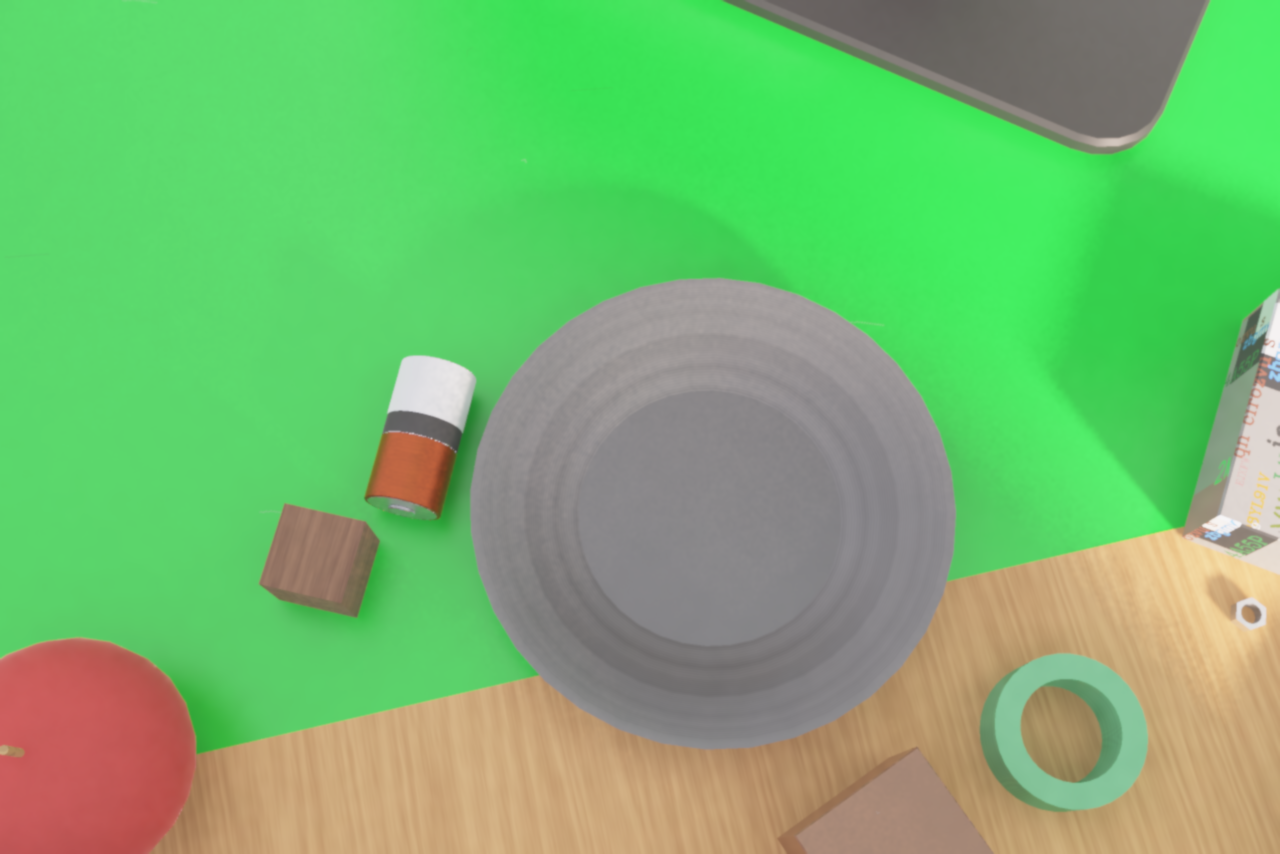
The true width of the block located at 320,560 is 34 mm.
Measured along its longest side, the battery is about 53 mm.
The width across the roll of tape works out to 51 mm.
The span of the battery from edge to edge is 25 mm.
